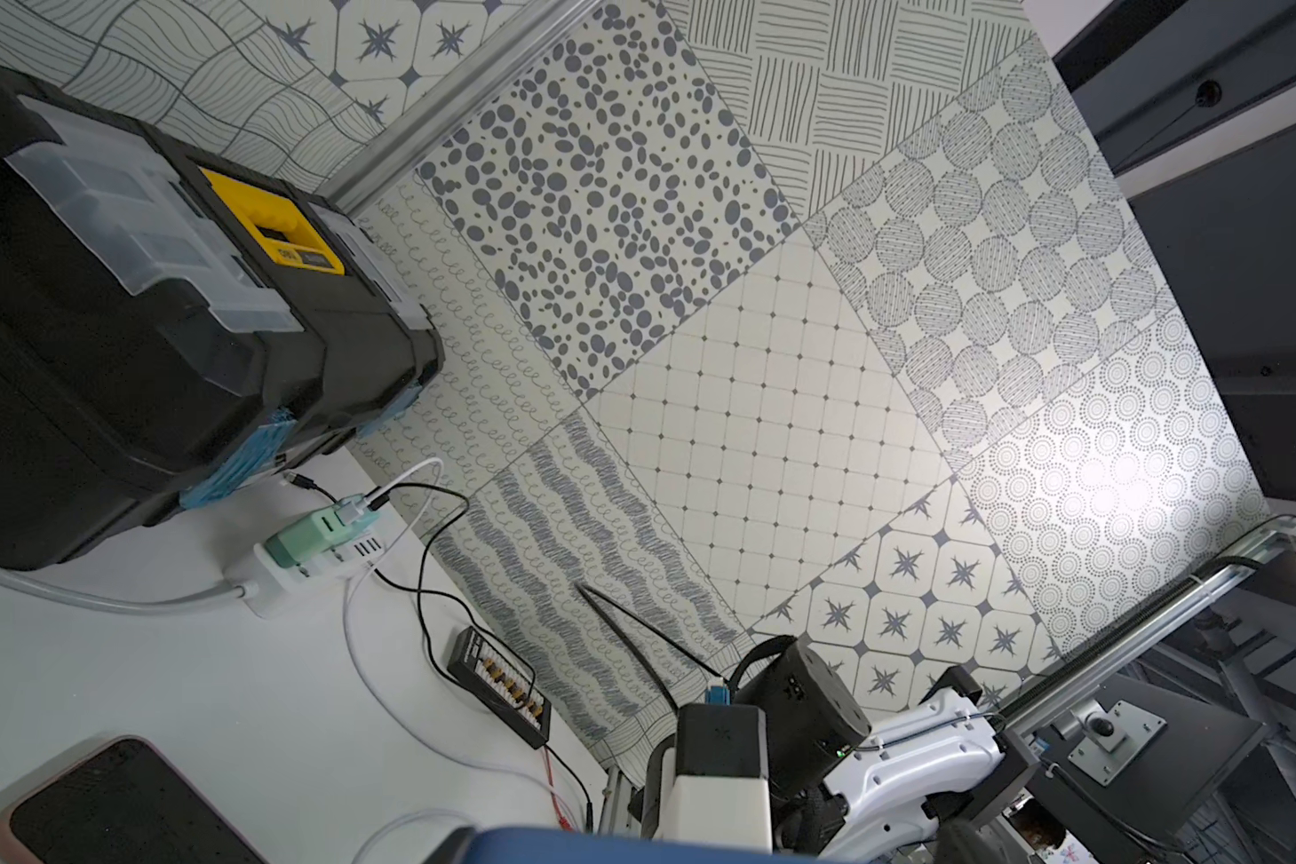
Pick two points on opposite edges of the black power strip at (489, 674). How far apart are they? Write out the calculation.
Actual span: about 14.0 cm
Edges: (454, 643), (550, 728)
Span in pixels = sqrt((550 - 454)^2 + (728 - 643)^2) = 128 px
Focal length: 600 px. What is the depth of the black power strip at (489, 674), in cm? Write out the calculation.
Depth = focal length * actual span / span in pixels = 600 * 14.0 / 128 = 65.6 cm
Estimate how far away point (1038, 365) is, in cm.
73.8
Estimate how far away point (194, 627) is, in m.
0.40
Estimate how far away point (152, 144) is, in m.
0.36
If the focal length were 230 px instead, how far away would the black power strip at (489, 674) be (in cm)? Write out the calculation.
Depth = focal length * actual span / span in pixels = 230 * 14.0 / 128 = 25.2 cm
